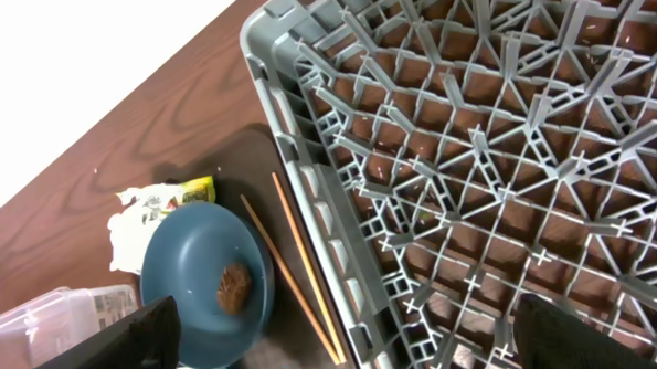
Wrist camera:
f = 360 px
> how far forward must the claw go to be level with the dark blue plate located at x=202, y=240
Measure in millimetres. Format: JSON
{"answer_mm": 345}
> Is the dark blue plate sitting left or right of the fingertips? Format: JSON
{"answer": "left"}
